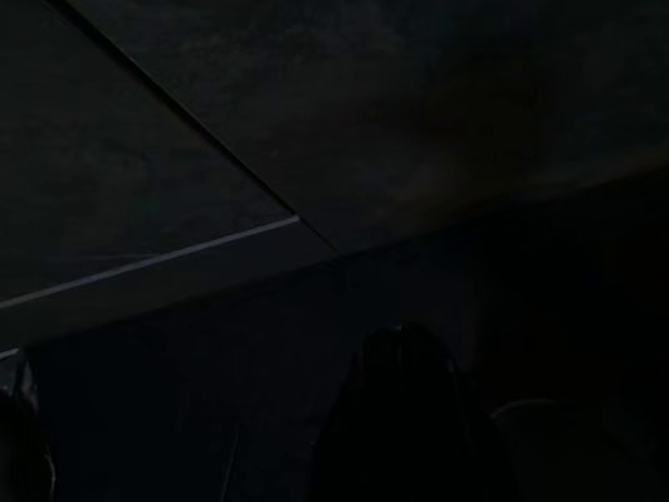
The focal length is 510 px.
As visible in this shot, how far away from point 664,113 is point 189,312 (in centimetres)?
52.2

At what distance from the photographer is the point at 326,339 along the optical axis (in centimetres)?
59.4

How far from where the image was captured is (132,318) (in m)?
0.630

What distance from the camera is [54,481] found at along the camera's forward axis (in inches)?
25.42

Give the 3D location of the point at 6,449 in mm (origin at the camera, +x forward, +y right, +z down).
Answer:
(602, -379, 230)

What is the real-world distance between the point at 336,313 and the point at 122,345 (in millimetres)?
269

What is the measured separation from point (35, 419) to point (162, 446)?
17.2 cm

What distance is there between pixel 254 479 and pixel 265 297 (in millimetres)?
215

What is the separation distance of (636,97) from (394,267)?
355 millimetres

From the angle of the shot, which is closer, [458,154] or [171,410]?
[458,154]

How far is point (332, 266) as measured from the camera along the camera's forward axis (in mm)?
596

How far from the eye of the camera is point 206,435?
0.610 metres

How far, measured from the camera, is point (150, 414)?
2.045 ft

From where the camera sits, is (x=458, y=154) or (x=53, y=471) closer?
(x=458, y=154)

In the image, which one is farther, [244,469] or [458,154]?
[244,469]

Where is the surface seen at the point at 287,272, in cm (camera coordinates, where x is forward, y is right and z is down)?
(59.6, -5.5, 2.6)

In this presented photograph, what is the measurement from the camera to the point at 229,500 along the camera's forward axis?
1.968 feet

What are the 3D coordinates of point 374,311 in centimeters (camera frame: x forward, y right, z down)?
(58.7, 4.7, 7.1)

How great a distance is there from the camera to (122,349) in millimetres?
633

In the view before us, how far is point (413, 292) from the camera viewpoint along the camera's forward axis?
1.909 feet

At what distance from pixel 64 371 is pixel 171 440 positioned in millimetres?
163
